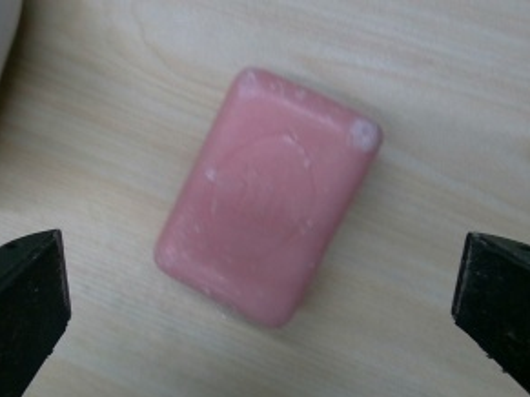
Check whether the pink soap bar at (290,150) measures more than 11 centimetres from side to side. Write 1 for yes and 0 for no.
0
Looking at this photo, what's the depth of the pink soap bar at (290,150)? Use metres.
0.127 metres.
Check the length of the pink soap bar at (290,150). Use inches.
About 3.0 inches.
